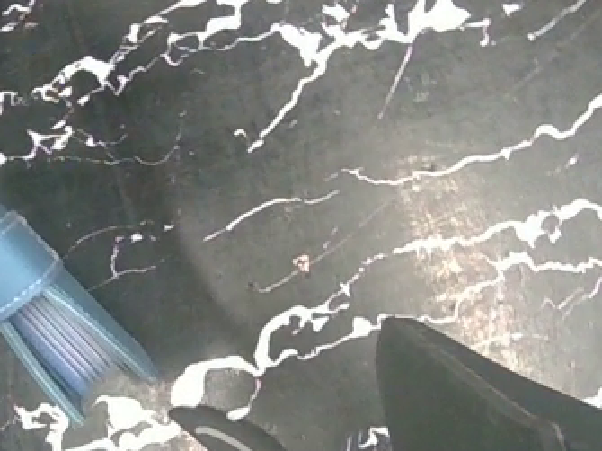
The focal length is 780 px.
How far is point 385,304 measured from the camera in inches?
11.69

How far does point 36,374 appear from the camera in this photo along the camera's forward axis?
209 millimetres

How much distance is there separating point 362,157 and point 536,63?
0.071 metres

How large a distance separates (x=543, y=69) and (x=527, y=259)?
7.0 centimetres

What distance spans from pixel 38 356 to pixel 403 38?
0.603ft

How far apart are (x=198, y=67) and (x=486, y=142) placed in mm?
114

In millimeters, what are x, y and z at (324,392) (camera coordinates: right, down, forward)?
(8, 62, 294)

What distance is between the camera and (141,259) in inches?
12.00

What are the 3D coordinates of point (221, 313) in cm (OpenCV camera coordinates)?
(-3.1, 3.4, 30.0)

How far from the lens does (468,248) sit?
0.977 ft

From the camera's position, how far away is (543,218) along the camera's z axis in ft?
0.976

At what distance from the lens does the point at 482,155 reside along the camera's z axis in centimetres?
30.1

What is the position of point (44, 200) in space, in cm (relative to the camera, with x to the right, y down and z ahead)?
(-10.6, -1.0, 31.1)

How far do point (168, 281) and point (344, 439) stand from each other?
0.089 metres

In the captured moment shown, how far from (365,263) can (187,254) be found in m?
0.068

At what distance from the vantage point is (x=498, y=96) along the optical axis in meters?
0.304

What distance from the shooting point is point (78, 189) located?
31.0 centimetres

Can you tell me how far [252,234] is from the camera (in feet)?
0.994
